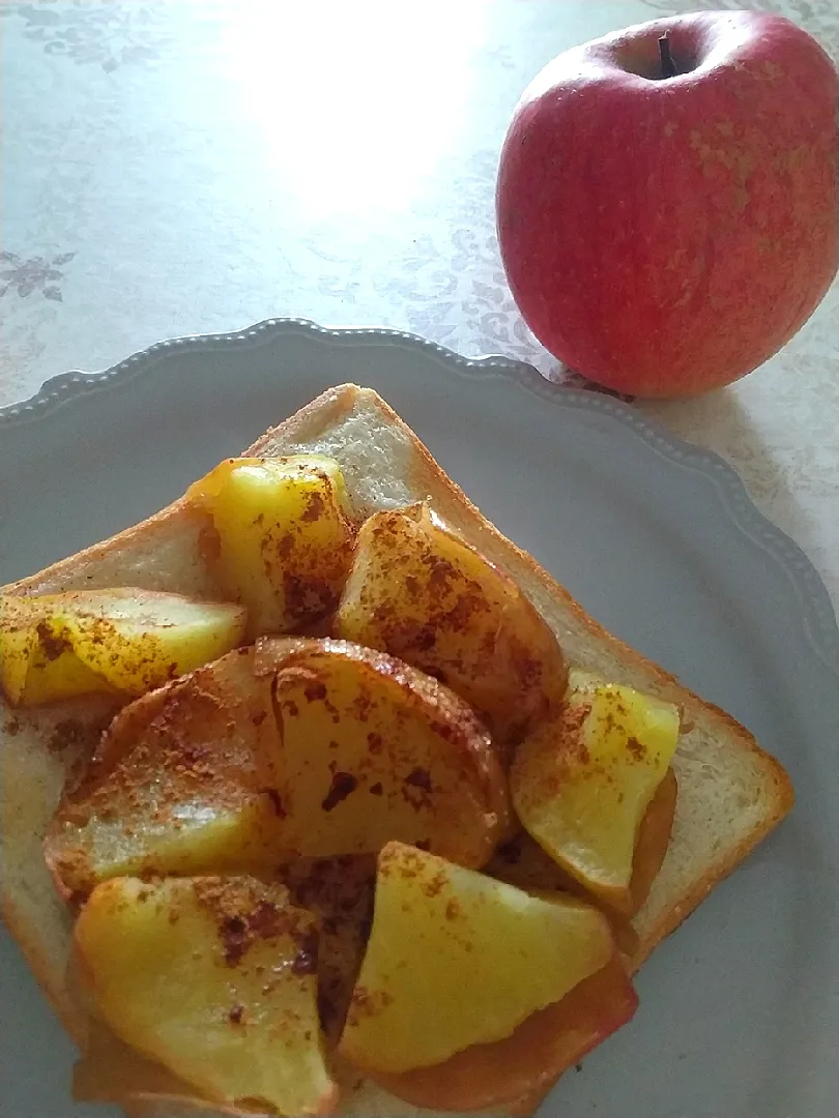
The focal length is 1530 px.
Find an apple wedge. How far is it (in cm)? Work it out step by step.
Pixel: (460, 962)
Edge pixels: (350, 1006), (595, 908)
Size in pixels = sqrt((595 - 350)^2 + (1006 - 908)^2) = 264 px
True size ≈ 4.8 cm
Distance = focal length * true size / size in pixels = 1530 * 4.8 / 264 = 27.8 cm
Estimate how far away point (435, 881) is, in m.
0.281
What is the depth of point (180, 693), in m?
0.306
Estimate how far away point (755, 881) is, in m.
0.317
